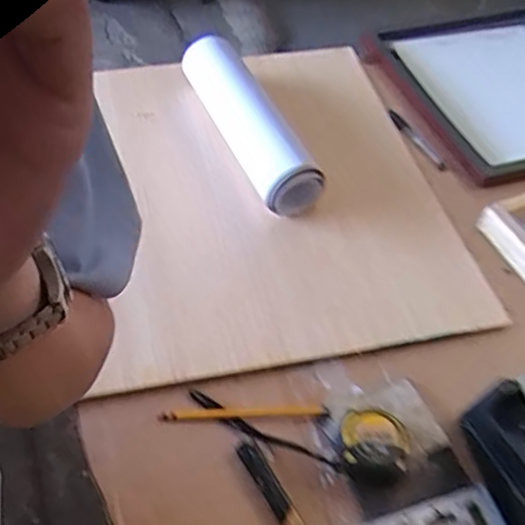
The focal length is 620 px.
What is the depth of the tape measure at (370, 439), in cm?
63.5
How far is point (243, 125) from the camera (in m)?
0.869
